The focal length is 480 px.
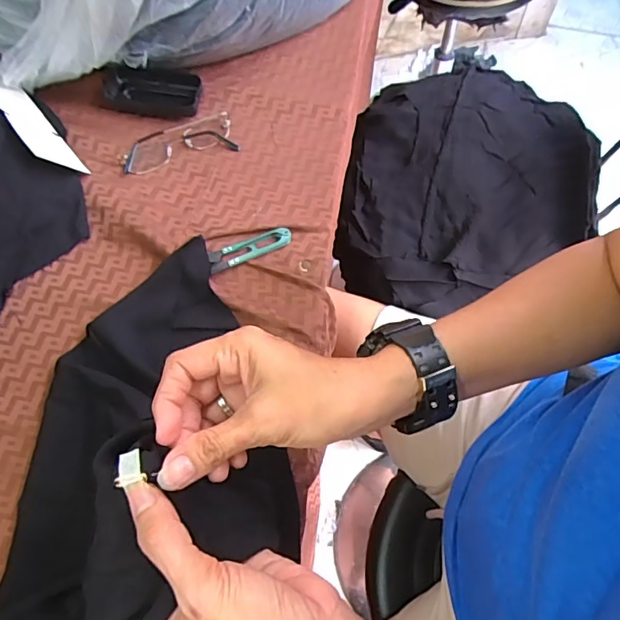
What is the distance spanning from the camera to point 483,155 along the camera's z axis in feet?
2.161

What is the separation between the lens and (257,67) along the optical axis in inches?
22.96

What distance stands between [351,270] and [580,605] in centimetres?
44.3

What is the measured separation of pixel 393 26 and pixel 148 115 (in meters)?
1.096

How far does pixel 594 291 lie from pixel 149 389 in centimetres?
34.7

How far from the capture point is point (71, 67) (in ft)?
1.632

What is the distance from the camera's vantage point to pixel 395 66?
4.683 feet

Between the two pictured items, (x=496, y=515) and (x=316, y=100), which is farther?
(x=316, y=100)

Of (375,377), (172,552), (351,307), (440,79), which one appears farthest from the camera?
(440,79)

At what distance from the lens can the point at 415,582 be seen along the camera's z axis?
512 millimetres

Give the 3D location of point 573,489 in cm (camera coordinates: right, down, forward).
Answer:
(15.3, 10.4, 27.7)

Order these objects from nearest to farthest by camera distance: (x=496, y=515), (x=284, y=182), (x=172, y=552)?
(x=172, y=552)
(x=496, y=515)
(x=284, y=182)

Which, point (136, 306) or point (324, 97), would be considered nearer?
point (136, 306)

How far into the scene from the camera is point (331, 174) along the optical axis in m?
0.514

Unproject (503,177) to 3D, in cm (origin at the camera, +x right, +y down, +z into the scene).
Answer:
(26.1, -17.9, 64.3)

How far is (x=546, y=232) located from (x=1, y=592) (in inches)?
26.05

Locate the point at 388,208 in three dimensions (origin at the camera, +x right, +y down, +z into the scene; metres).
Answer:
(0.107, -0.139, 0.652)

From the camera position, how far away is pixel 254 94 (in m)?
0.564

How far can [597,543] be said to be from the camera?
27.4 centimetres

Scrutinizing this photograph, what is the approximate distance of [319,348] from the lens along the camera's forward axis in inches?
17.32

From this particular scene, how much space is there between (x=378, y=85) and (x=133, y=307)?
1225 millimetres

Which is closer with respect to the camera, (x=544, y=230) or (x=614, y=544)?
(x=614, y=544)

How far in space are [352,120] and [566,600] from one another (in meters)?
0.487
